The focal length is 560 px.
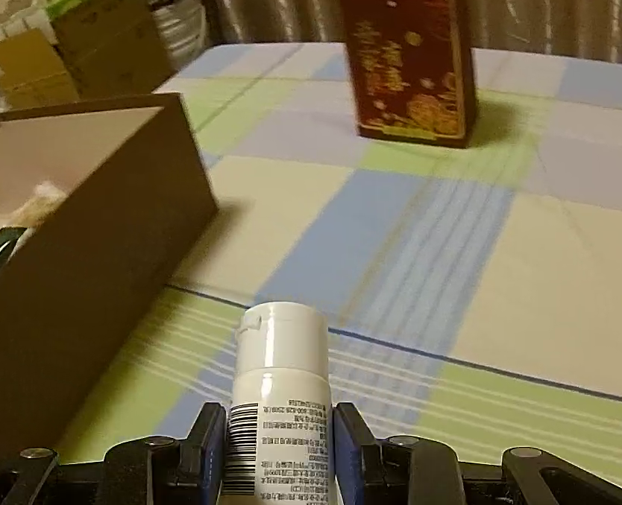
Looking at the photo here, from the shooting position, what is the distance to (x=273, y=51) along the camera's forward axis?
0.770 m

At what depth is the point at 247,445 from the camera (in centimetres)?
11.5

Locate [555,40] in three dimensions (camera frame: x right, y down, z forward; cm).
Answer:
(71.6, -62.4, 143.5)

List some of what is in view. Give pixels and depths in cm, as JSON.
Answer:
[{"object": "white tube", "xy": [280, 423], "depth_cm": 11.8}]

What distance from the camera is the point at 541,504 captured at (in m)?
0.069

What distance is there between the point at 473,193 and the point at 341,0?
0.201 meters

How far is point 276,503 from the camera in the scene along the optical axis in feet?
0.344

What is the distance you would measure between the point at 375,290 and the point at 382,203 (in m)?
0.097

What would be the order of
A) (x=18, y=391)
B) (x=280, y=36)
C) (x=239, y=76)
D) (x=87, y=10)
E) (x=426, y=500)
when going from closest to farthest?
(x=426, y=500)
(x=18, y=391)
(x=239, y=76)
(x=87, y=10)
(x=280, y=36)

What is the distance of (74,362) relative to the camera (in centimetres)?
34.8

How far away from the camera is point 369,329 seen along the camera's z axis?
1.196 feet

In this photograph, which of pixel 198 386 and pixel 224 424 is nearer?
pixel 224 424

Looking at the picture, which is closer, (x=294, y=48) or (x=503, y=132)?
(x=503, y=132)

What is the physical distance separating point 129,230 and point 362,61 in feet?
0.846

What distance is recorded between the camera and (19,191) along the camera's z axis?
1.660ft

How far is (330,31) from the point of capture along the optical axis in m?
1.672

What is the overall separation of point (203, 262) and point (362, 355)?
6.51 inches

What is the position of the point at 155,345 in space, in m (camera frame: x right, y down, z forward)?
(-0.112, 0.067, 0.389)
